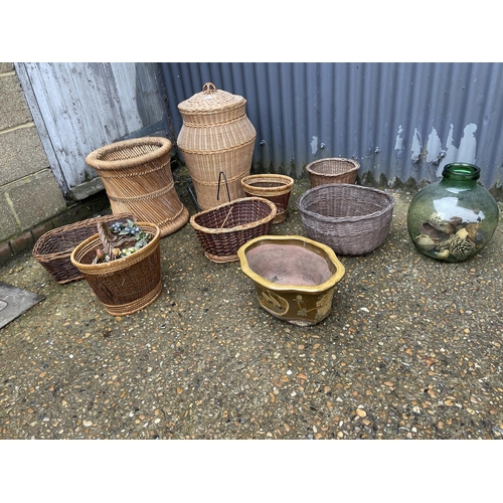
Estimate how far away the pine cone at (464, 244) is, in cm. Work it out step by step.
Edges: (453, 235), (467, 258)
True size ≈ 18.8 cm
Apparent size = √((467 − 453)² + (258 − 235)²) = 27 px
Focal length ≈ 380 px
Distance from the camera = focal length × true size / apparent size = 380 × 18.8 / 27 = 264.6 cm
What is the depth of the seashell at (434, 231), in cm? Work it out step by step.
Edges: (422, 223), (445, 236)
True size ≈ 18.9 cm
Apparent size = √((445 − 422)² + (236 − 223)²) = 26 px
Distance from the camera = focal length × true size / apparent size = 380 × 18.9 / 26 = 276.2 cm
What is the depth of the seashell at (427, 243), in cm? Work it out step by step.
Edges: (415, 242), (435, 242)
True size ≈ 13.8 cm
Apparent size = 435 − 415 = 20 px
Distance from the camera = focal length × true size / apparent size = 380 × 13.8 / 20 = 262.2 cm
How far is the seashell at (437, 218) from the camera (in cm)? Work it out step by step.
Edges: (431, 213), (443, 224)
True size ≈ 10.8 cm
Apparent size = √((443 − 431)² + (224 − 213)²) = 16 px
Distance from the camera = focal length × true size / apparent size = 380 × 10.8 / 16 = 256.5 cm
